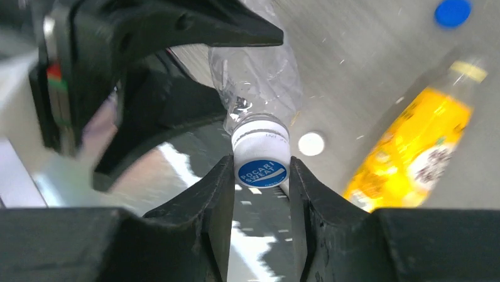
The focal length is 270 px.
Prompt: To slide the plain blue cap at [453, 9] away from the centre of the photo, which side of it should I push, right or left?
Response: left

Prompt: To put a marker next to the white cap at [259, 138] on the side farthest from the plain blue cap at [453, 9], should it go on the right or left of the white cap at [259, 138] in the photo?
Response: left

